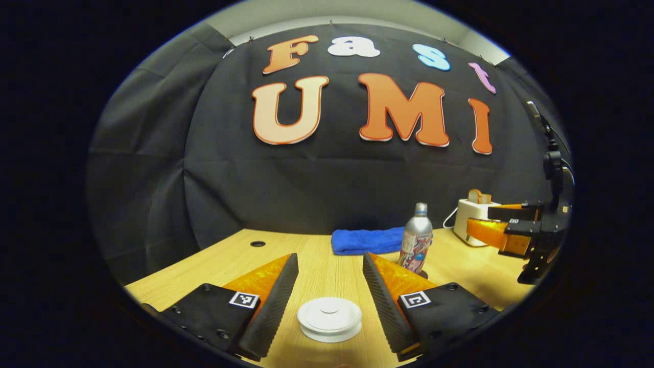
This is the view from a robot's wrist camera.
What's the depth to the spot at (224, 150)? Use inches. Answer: It's 22.9 inches away.
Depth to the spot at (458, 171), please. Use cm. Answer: The camera is 51.5 centimetres from the spot at (458, 171).
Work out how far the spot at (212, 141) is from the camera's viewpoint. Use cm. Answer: Depth: 55.7 centimetres.
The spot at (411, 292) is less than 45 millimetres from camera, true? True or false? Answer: false
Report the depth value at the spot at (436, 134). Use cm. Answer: 50.3 centimetres.
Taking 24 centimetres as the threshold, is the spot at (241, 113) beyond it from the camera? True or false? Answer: true
